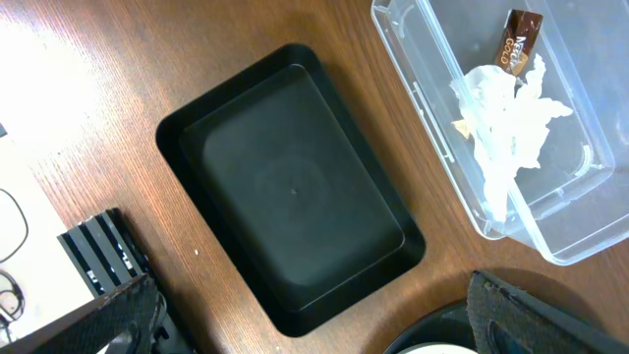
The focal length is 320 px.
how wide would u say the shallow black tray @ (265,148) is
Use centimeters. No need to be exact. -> Looks like 20 cm.
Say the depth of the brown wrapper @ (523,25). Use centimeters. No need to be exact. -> Looks like 35 cm.
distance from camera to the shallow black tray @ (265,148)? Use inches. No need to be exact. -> The camera is 14 in from the shallow black tray @ (265,148).
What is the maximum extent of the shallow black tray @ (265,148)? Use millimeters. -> 284 mm end to end.
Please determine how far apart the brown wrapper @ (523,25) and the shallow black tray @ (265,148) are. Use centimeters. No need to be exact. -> The distance is about 32 cm.
